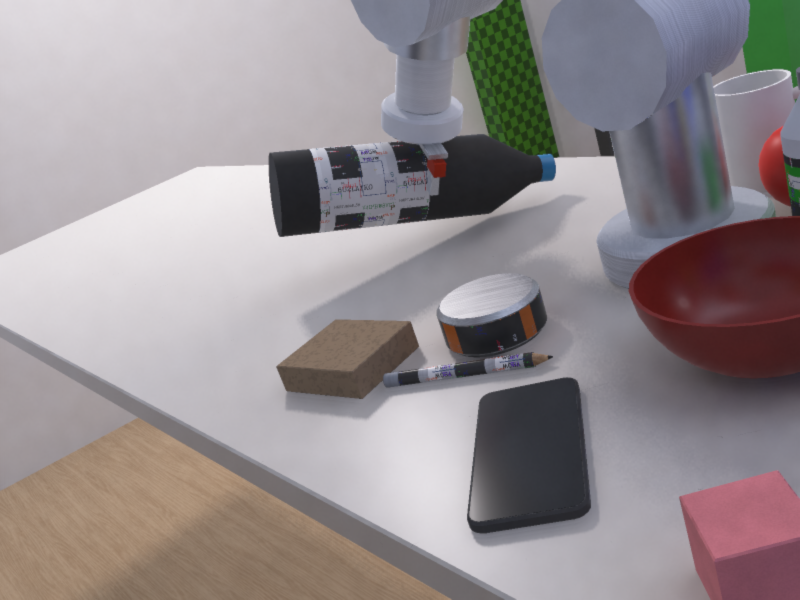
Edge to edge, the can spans 8.2 centimeters.
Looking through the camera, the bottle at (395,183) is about 87.7 centimeters away.
